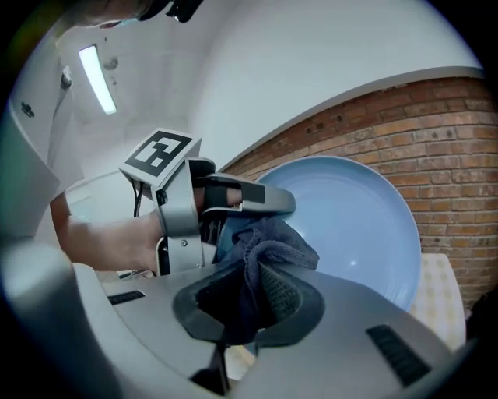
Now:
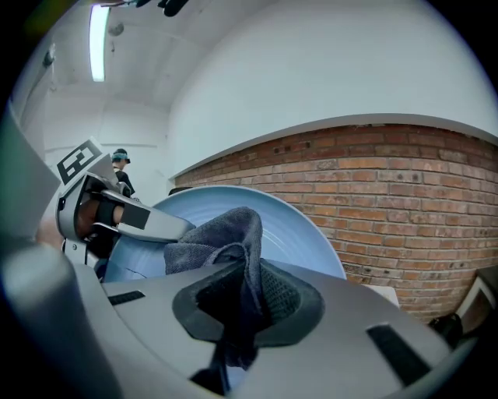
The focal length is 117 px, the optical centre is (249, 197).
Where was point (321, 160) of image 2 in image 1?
[357, 131]
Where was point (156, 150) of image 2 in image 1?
hidden
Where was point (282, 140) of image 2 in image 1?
[313, 119]
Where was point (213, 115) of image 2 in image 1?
[234, 112]
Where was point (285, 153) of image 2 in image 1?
[318, 132]
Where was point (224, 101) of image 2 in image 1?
[242, 96]
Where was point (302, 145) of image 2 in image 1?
[333, 119]
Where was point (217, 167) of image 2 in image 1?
[249, 161]
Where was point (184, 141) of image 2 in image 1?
[210, 145]
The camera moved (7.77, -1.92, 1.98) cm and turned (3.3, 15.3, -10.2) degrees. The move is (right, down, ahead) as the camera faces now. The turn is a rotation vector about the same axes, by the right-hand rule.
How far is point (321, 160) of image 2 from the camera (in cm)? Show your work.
Match in image 1: (357, 131)
Lens distortion: too large to triangulate
Estimated depth ≈ 54.7 cm
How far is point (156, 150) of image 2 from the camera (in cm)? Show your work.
Match in image 1: hidden, so can't triangulate
Estimated depth ≈ 206.9 cm
